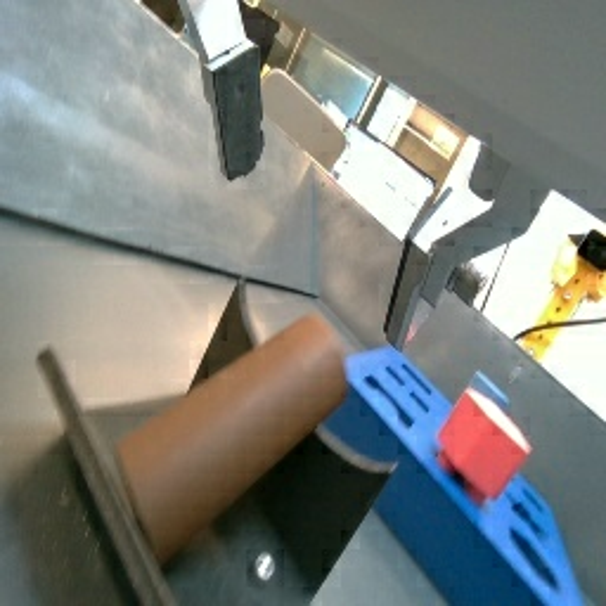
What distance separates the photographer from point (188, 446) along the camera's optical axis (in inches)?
5.48

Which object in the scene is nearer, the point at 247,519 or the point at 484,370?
the point at 247,519

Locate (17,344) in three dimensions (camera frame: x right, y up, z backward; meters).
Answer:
(-0.148, -0.016, -0.194)

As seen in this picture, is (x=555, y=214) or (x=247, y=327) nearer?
(x=247, y=327)

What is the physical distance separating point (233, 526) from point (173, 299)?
0.616 ft

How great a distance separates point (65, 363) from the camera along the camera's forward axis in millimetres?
206

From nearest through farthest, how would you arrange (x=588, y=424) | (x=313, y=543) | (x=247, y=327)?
(x=313, y=543) → (x=247, y=327) → (x=588, y=424)

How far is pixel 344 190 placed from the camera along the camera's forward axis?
0.684m

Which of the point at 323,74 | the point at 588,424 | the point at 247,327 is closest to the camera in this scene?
the point at 247,327

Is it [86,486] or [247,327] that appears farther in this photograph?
[247,327]

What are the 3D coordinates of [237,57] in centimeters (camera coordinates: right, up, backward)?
(-2.5, 8.0, -15.9)

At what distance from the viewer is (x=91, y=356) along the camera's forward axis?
221 mm

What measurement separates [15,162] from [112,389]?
0.526 ft

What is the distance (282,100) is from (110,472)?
1.349 m

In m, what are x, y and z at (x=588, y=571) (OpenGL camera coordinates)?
(0.364, -0.252, -0.459)

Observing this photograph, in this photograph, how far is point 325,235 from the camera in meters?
0.683

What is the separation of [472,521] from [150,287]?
29.2 cm

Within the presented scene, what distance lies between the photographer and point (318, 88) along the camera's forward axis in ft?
12.280

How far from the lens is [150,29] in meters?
0.398

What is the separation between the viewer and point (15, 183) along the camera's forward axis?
26.5cm

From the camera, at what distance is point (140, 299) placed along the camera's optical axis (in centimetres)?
30.0

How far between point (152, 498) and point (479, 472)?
0.251m

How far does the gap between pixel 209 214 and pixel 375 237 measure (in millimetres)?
317
